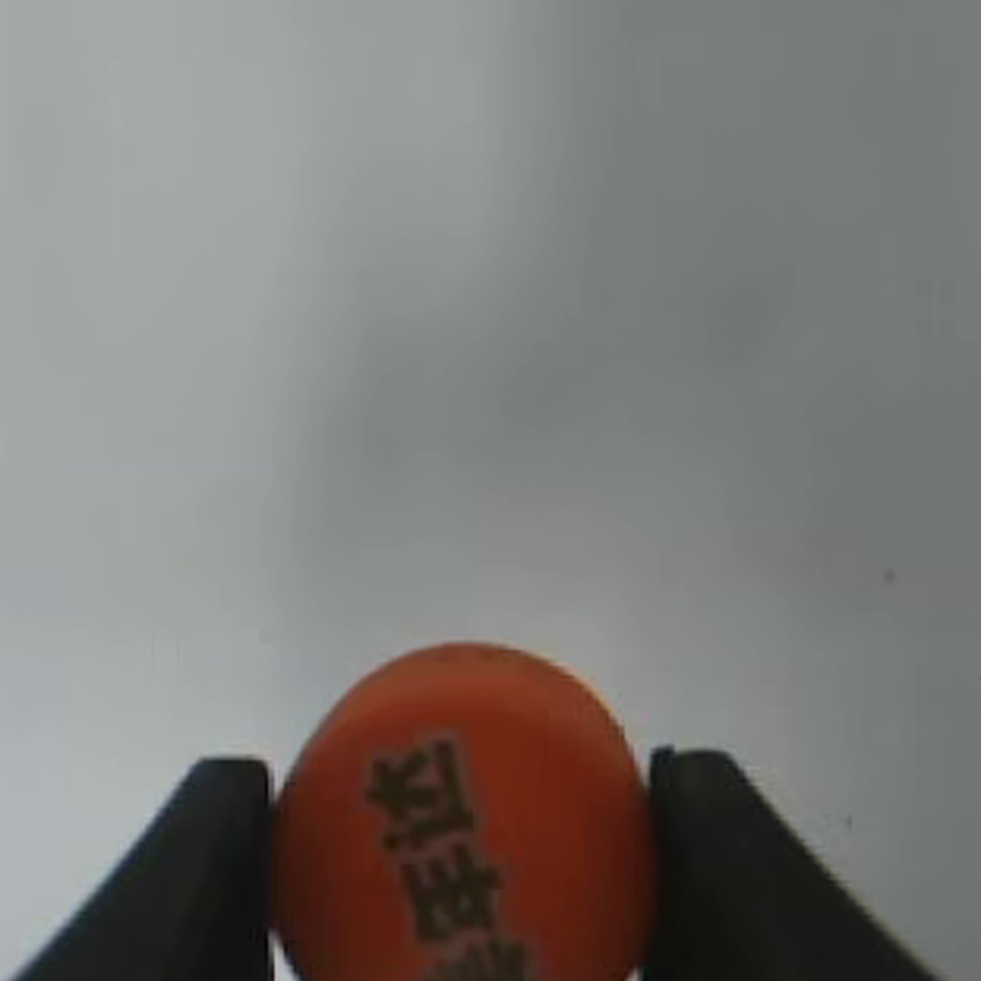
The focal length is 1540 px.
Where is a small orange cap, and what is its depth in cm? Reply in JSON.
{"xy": [465, 850], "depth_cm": 10.5}
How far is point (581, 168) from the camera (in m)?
0.151
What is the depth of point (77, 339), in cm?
15.8
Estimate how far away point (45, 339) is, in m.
0.158
